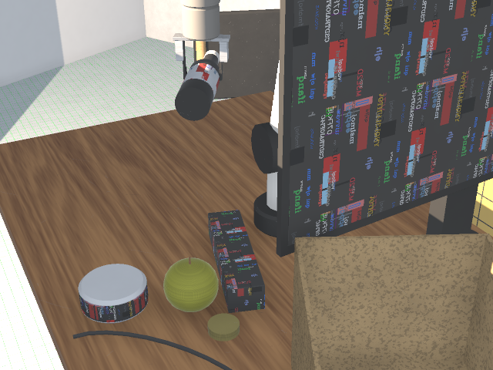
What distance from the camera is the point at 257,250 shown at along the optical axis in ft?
3.293

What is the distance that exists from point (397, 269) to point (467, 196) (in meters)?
0.202

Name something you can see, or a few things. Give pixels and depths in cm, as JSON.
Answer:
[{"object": "can", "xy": [113, 293], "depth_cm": 86.1}, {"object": "box", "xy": [236, 262], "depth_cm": 91.3}]

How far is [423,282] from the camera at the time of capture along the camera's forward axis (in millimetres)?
747

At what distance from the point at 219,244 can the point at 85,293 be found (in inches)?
7.49

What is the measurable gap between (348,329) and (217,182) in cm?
46.7

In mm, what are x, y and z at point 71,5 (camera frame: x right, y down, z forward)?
(-1016, -1043, 4083)

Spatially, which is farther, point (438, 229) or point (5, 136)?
point (5, 136)

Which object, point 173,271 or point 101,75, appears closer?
point 173,271

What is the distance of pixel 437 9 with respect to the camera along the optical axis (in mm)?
706

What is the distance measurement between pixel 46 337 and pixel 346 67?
163.9cm

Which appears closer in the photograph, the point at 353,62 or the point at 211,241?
the point at 353,62

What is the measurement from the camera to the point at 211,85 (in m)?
1.202

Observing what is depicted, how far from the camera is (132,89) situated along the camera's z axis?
12.512 ft

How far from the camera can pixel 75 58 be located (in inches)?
166.16

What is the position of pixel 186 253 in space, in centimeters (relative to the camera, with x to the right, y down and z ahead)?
(-8.6, 9.8, 99.6)

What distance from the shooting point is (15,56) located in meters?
3.875

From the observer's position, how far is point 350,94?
69.1 cm
